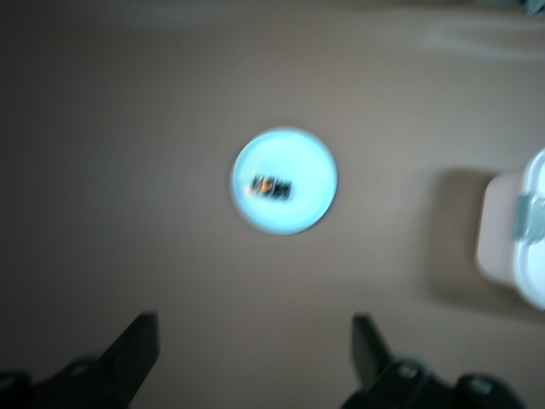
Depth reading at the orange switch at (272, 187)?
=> 22.4 in.
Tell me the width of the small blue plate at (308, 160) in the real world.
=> 7.4 in.
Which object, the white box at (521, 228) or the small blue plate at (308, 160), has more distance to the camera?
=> The small blue plate.
